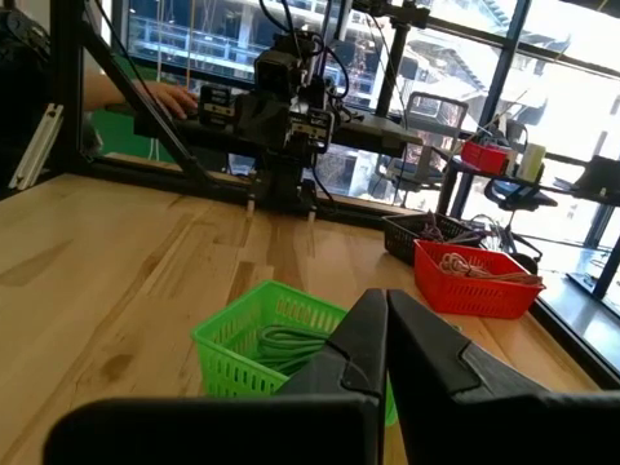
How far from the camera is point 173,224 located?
611 mm

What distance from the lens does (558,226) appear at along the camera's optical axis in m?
3.725

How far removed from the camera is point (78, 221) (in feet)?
1.834

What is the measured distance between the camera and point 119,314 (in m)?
0.395

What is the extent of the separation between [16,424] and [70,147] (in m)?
0.538

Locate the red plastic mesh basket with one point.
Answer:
(472,297)

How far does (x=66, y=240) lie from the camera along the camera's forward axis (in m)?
0.505

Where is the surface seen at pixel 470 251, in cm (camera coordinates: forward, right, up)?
(58.5, 23.3, -2.7)

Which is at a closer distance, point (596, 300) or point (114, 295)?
point (114, 295)

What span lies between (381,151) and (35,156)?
73.9 centimetres

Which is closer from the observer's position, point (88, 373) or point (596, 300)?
point (88, 373)

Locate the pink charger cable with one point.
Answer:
(465, 264)

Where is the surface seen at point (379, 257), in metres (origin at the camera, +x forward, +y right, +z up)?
(0.646, 0.109, -0.039)

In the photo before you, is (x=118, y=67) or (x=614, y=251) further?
(x=614, y=251)

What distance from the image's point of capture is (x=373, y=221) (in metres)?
0.774

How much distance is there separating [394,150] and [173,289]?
779 mm

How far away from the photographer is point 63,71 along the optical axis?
2.171ft

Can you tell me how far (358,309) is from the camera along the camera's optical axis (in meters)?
0.091

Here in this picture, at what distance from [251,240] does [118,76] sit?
331mm
